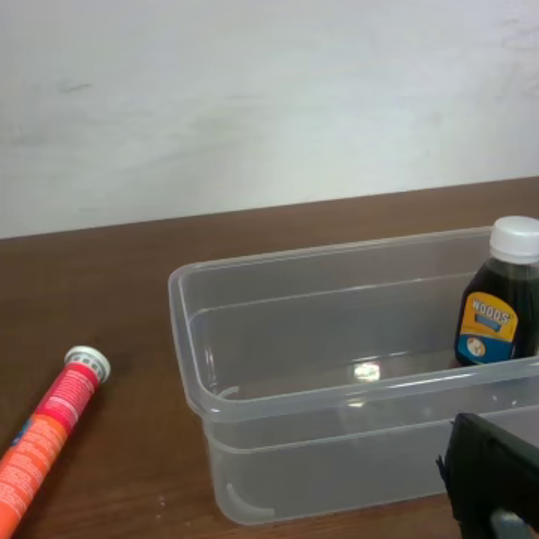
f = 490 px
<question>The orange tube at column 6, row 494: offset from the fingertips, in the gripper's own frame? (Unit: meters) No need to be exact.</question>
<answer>The fingertips will meet the orange tube at column 6, row 494 after a gripper-frame move of 0.11 meters to the left, 0.15 meters down and 0.11 meters forward.</answer>
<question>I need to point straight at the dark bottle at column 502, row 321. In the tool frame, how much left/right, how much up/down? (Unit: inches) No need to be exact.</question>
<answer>The in-plane displacement from the gripper axis to the dark bottle at column 502, row 321 amounts to 7 inches to the right and 4 inches down.</answer>
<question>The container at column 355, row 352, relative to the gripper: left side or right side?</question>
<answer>My answer: right.</answer>
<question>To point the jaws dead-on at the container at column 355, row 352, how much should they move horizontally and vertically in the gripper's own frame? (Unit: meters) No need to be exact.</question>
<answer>To line the gripper up with the container at column 355, row 352 in its own frame, it should move 0.11 meters to the right and 0.14 meters down.</answer>
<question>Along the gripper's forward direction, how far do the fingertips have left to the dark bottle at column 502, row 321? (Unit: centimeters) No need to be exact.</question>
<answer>The dark bottle at column 502, row 321 is 20 centimeters ahead.</answer>
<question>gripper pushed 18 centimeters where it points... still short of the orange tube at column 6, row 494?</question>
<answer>No.</answer>
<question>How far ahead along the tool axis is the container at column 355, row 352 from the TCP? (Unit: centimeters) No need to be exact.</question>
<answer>Around 23 centimeters to go.</answer>
